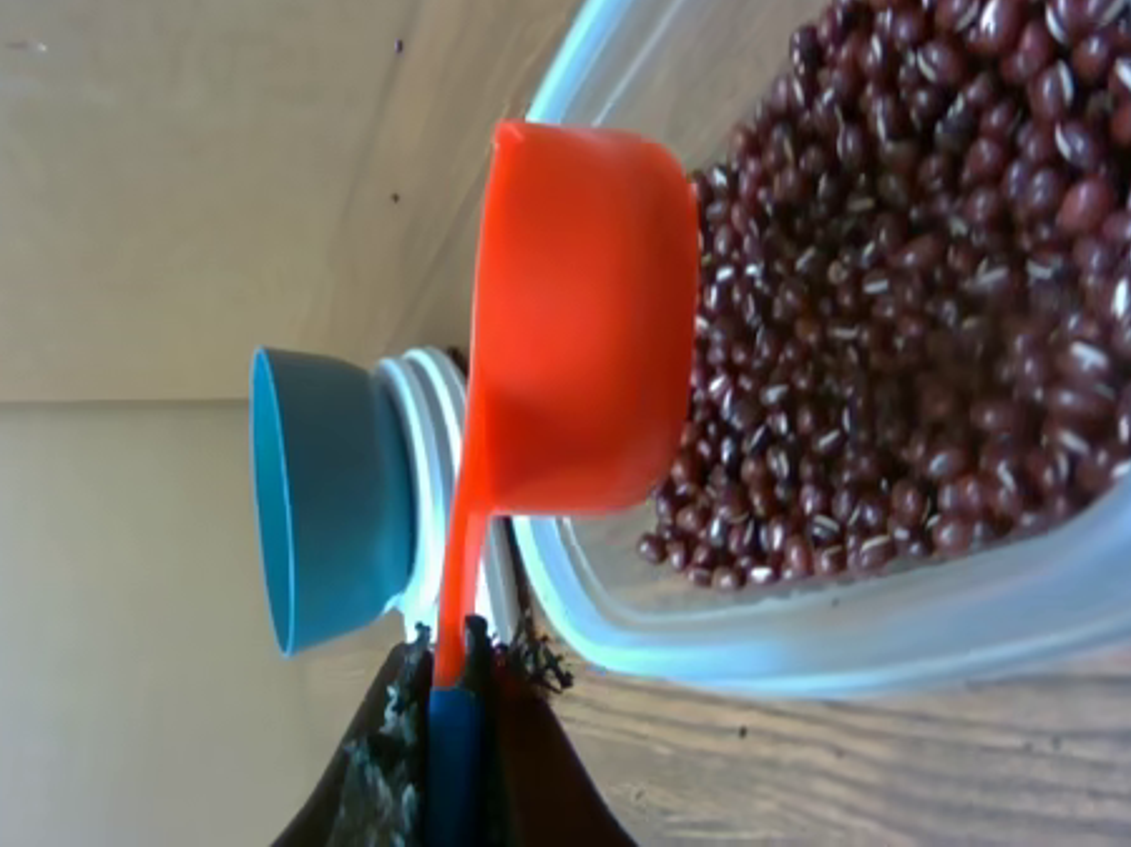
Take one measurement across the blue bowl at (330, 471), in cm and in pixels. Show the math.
Actual span ≈ 13.9 cm
Edges: (318, 356), (348, 631)
Span in the image = √((348 − 318)² + (631 − 356)²) = 277 px
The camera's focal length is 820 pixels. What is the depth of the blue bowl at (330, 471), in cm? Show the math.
Depth = focal length × actual span ÷ span in the image = 820 × 13.9 ÷ 277 = 41.1 cm
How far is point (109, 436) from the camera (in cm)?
111.5
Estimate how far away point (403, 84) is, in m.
0.53
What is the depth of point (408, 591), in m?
0.42
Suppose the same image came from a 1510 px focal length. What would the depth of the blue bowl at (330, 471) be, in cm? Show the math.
Depth = focal length × actual span ÷ span in the image = 1510 × 13.9 ÷ 277 = 75.8 cm
